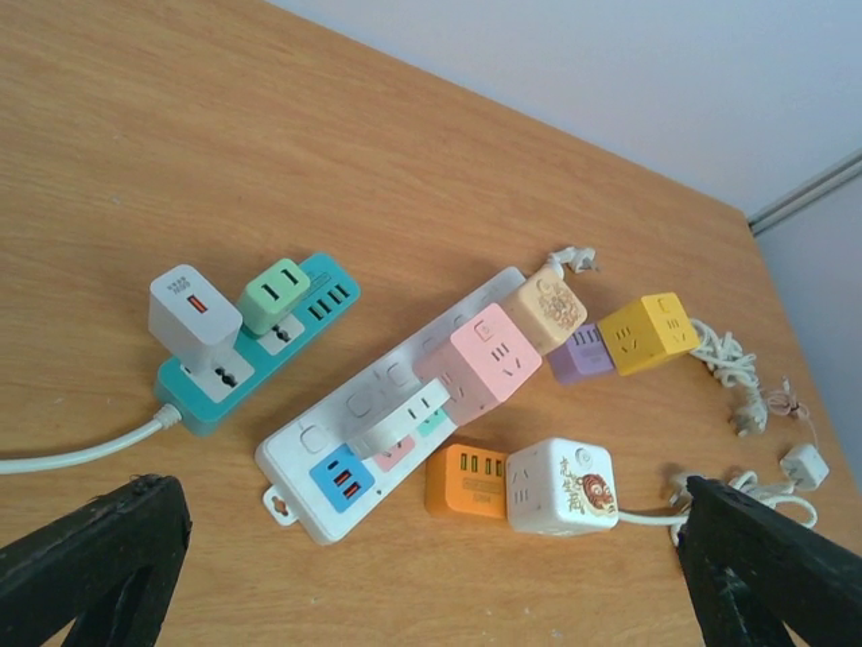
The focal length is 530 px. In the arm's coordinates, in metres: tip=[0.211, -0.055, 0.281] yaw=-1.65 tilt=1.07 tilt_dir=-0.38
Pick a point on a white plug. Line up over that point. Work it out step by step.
White plug: pixel (195, 322)
Going straight down, the gripper lands at: (200, 590)
Error right in the image ≈ -0.042 m
Error up in the image ≈ 0.126 m
Image right, in the arm's axes = (cos(yaw), sin(yaw)) = (cos(-1.65), sin(-1.65)) = (-0.079, -0.997)
Image up, in the arm's axes = (-sin(yaw), cos(yaw)) = (0.997, -0.079)
Move = error right * image right + error up * image up = -0.042 * (-0.079, -0.997) + 0.126 * (0.997, -0.079) = (0.129, 0.032) m
New position = tip + move = (0.211, -0.055) + (0.129, 0.032) = (0.340, -0.023) m
Length of the move = sqrt(0.129^2 + 0.032^2) = 0.133 m
Already lined up (within 0.02 m)? 0.133 >= 0.02, so no
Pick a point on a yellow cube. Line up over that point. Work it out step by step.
Yellow cube: pixel (651, 330)
Going straight down, the gripper lands at: (200, 590)
Error right in the image ≈ 0.326 m
Error up in the image ≈ 0.223 m
Image right, in the arm's axes = (cos(yaw), sin(yaw)) = (cos(-1.65), sin(-1.65)) = (-0.079, -0.997)
Image up, in the arm's axes = (-sin(yaw), cos(yaw)) = (0.997, -0.079)
Move = error right * image right + error up * image up = 0.326 * (-0.079, -0.997) + 0.223 * (0.997, -0.079) = (0.197, -0.343) m
New position = tip + move = (0.211, -0.055) + (0.197, -0.343) = (0.408, -0.398) m
Length of the move = sqrt(0.197^2 + (-0.343)^2) = 0.396 m
Already lined up (within 0.02 m)? 0.396 >= 0.02, so no
